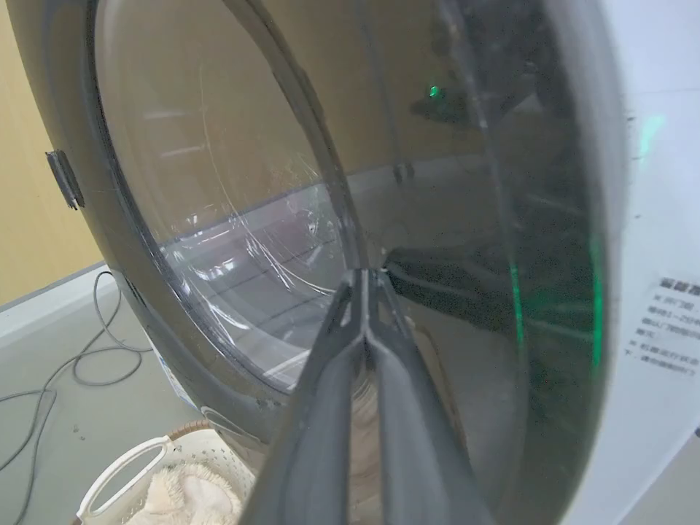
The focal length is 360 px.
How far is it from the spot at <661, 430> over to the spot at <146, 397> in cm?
80.4 cm
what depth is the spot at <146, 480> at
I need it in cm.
43.8 cm
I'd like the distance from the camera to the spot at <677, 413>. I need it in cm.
16.4 cm
